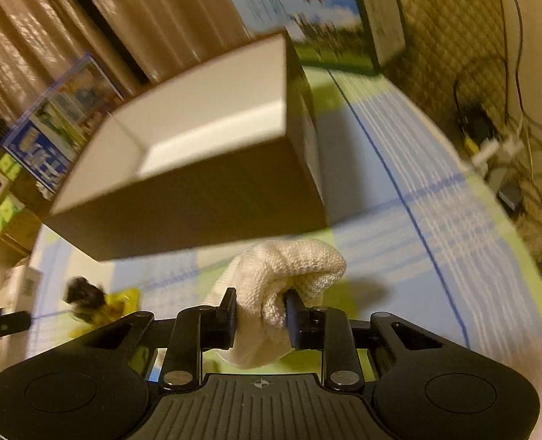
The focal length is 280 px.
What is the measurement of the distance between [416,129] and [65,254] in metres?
0.60

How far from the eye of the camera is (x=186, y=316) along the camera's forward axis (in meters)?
0.09

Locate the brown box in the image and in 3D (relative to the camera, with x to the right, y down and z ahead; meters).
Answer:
(201, 178), at (-0.053, -0.032, 0.213)

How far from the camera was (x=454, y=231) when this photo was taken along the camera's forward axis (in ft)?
0.70

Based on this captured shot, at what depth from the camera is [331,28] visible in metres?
0.34

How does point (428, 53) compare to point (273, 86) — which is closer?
point (273, 86)

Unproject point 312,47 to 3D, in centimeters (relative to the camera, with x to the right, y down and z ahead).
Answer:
(7.1, -28.6, 40.8)

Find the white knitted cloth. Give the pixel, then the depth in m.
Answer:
(285, 288), 0.127 m

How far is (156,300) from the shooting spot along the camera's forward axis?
0.29m

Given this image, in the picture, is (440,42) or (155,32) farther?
(155,32)

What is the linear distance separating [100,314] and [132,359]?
11.65 inches

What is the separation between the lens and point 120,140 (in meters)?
0.45

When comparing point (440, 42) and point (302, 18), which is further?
point (440, 42)

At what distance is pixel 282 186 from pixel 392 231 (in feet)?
0.35

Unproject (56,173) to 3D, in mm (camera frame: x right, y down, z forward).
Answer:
(-487, -110, 509)

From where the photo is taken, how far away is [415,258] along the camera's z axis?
216mm

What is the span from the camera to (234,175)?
211 millimetres

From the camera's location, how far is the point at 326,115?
363 mm

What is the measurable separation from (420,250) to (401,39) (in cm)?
36.9
